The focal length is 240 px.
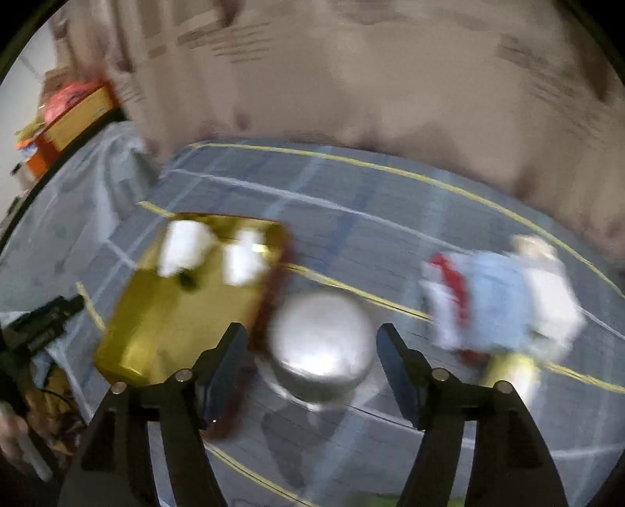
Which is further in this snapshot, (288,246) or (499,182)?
(499,182)

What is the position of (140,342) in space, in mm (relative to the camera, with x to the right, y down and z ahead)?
(-214, 98, 234)

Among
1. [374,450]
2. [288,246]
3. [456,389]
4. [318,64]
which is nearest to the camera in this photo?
[456,389]

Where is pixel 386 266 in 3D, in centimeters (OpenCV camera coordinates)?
(8.4, 0.2, 26.4)

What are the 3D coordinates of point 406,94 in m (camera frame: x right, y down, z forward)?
(0.138, -0.248, 0.265)

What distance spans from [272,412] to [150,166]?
915 mm

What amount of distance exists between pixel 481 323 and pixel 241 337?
0.644ft

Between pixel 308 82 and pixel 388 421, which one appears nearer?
pixel 388 421

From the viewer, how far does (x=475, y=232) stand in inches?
10.82

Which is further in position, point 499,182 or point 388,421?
point 499,182

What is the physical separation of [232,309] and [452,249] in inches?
10.70

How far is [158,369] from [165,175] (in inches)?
18.72

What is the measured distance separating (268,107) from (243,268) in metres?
0.33

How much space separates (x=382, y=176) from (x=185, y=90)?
47.3 cm

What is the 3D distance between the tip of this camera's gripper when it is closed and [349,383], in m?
0.08

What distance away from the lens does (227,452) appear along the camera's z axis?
6.47 inches

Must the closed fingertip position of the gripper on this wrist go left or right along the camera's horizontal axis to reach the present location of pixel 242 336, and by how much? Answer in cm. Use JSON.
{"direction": "left", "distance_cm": 3.3}

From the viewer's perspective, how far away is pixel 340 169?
1.198 ft

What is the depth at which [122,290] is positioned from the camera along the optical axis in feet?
0.93

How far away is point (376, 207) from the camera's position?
0.31 meters

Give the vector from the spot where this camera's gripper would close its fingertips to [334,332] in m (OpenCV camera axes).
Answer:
(0.017, 0.018, 0.059)

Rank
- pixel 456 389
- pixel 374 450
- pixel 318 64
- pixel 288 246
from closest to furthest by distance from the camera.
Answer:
pixel 456 389
pixel 374 450
pixel 288 246
pixel 318 64

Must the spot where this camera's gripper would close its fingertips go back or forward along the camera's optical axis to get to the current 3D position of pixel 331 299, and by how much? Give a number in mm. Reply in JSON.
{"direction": "forward", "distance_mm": 75}

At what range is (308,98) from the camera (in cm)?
33.9

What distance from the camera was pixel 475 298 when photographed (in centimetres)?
19.1

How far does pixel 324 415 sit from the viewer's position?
18.4 cm

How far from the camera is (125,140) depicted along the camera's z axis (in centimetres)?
56.1
